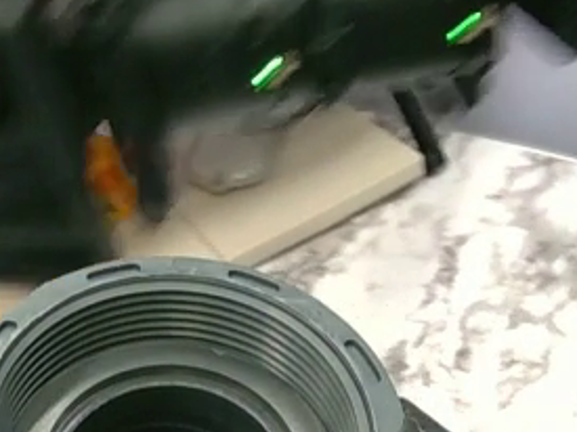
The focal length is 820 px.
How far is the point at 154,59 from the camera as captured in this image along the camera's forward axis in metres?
0.24

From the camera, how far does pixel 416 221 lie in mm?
818

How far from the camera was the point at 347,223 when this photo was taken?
2.695 feet

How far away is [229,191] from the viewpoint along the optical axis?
82.2 cm

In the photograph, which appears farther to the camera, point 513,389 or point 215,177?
point 215,177

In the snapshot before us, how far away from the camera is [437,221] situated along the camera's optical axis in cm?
81.7

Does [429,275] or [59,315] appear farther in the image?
[429,275]

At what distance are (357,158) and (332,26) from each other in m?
0.61

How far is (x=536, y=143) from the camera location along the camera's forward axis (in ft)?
3.12

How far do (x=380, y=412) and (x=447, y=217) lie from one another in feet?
2.33

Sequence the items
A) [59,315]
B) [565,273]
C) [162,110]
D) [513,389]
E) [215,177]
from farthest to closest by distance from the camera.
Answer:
[215,177], [565,273], [513,389], [162,110], [59,315]

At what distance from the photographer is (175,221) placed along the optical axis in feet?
2.60

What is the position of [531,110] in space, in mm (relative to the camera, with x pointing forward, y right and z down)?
(934, 263, -112)

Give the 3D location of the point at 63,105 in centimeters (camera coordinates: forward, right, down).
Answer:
(22.9, -6.2, -3.0)

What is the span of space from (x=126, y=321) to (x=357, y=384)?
42 mm

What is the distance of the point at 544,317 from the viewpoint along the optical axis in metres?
0.72

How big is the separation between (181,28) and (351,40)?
0.05m

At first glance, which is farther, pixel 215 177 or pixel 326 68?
pixel 215 177

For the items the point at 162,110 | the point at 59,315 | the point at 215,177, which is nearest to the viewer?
the point at 59,315

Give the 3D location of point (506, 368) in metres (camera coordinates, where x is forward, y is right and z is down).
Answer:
(0.681, 0.179, 0.126)

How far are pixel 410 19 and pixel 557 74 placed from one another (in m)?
0.70

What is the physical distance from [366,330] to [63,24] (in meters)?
0.54

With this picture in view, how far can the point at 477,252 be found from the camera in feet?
2.58
